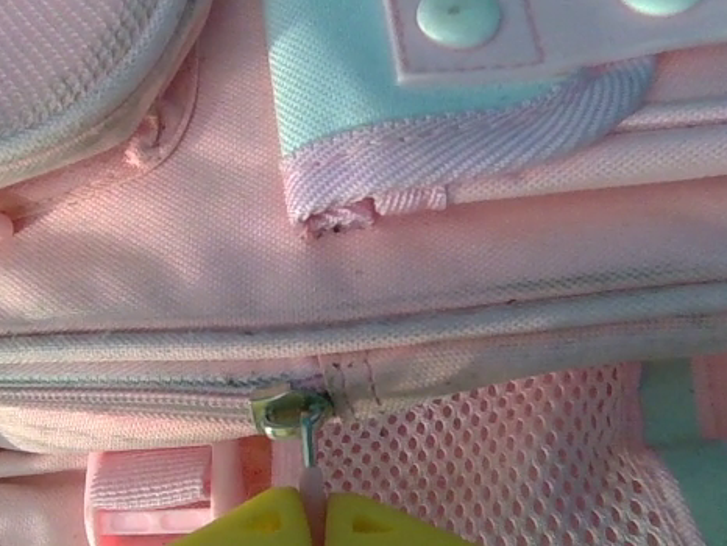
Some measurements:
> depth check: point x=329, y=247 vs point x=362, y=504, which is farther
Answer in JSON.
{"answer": "point x=329, y=247"}
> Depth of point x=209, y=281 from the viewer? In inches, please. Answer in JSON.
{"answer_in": 4.3}
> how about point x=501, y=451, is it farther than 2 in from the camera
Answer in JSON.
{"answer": true}
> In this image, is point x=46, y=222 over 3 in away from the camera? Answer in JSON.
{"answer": true}
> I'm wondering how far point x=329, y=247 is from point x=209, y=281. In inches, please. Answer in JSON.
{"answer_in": 0.9}
